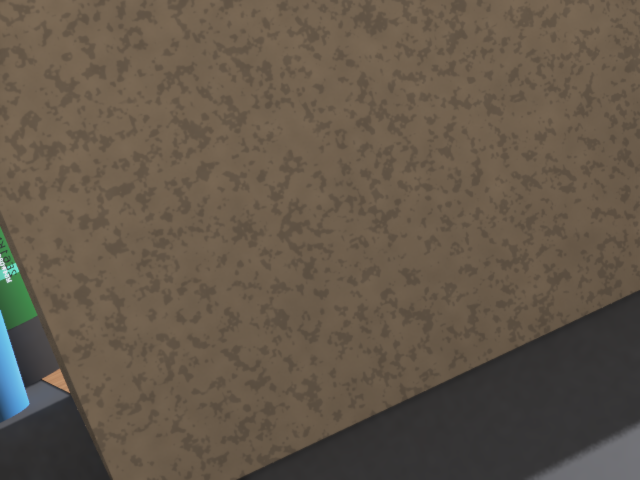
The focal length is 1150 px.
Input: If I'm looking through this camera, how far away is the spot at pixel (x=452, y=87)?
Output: 0.431 metres
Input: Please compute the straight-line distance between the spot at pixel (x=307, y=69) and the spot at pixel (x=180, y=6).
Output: 0.050 metres
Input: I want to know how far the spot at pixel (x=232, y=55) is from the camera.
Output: 0.406 metres
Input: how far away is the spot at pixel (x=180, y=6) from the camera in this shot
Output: 0.401 metres
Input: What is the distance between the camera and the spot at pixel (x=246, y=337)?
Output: 0.411 metres
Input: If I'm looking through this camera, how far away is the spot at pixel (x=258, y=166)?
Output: 0.410 metres
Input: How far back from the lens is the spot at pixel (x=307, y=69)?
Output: 0.414 metres
